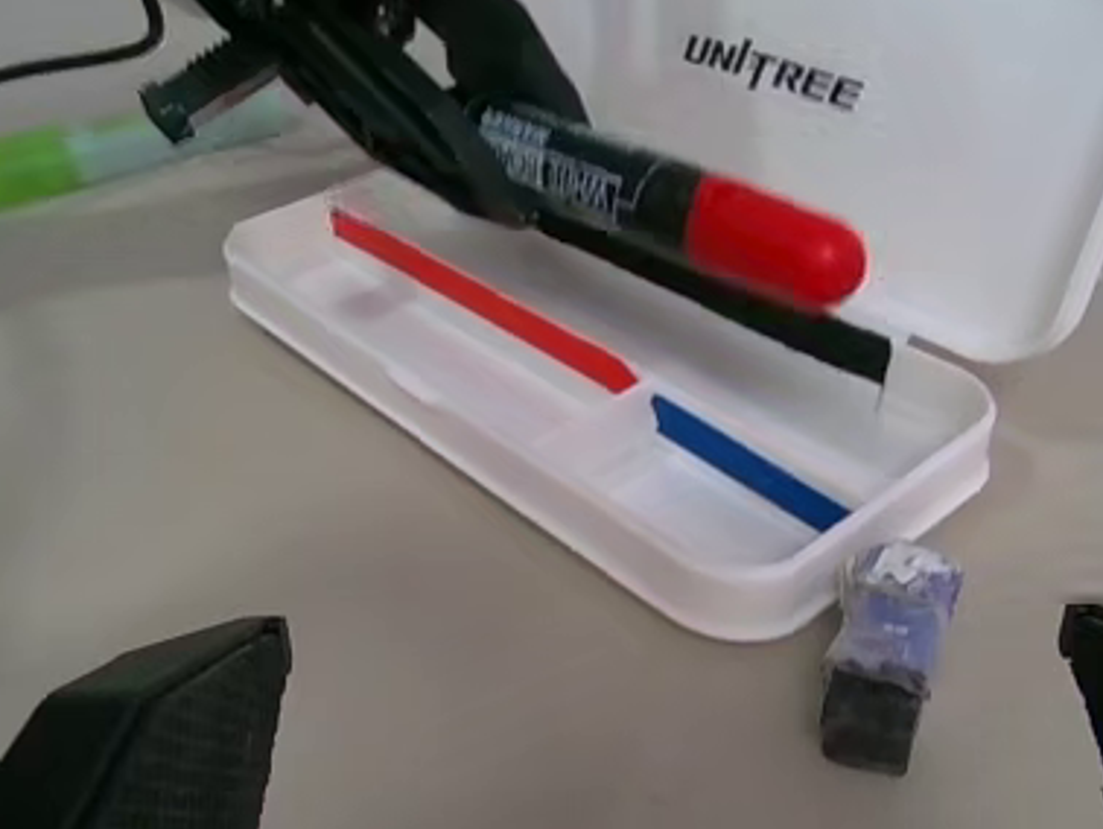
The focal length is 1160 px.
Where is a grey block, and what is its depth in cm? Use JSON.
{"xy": [885, 643], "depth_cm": 18.5}
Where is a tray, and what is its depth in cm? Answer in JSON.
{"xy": [547, 459], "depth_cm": 22.8}
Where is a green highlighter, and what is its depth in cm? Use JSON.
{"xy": [68, 156], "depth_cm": 37.5}
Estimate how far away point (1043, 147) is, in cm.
22.1
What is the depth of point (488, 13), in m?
0.265
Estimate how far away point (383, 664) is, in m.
0.210
